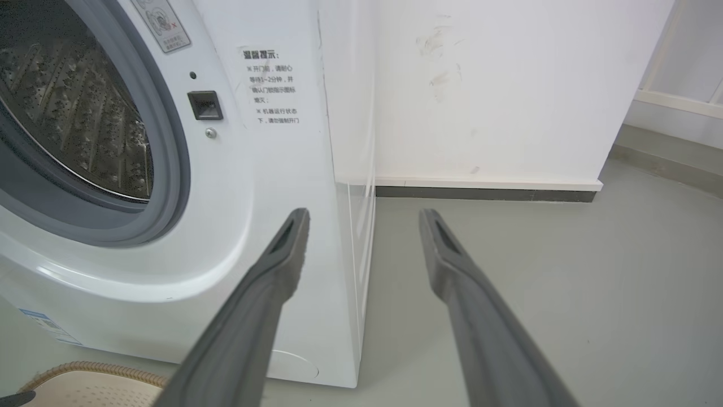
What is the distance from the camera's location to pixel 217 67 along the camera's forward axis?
19.9 cm

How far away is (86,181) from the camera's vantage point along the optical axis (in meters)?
0.401

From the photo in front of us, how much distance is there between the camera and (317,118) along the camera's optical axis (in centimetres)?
19.3

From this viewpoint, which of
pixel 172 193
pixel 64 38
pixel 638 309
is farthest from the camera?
pixel 638 309

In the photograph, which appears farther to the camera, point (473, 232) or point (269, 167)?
point (473, 232)

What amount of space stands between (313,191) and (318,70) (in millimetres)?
93

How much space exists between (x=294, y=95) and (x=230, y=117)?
6.9cm

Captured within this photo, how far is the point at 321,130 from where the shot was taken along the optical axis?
0.651 feet

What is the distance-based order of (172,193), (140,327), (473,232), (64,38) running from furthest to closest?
(473,232)
(64,38)
(140,327)
(172,193)

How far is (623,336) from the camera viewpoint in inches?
20.33

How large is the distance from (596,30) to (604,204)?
0.523 m

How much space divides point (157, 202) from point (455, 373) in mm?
526

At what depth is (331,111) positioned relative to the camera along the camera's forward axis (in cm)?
20.3

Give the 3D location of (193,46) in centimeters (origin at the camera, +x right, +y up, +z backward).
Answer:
(-11.8, 11.0, -19.2)

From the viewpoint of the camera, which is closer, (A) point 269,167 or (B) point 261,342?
(B) point 261,342

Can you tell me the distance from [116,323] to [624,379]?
0.856 m

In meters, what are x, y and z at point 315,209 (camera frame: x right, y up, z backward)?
(-0.038, -0.007, -0.239)

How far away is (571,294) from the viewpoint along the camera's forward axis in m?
0.602

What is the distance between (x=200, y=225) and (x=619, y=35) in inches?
36.62

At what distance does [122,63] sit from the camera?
0.660 ft

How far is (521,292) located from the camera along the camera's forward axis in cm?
61.7

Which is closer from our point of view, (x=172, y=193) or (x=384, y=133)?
(x=172, y=193)

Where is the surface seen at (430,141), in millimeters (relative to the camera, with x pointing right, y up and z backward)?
(209, 179, -830)
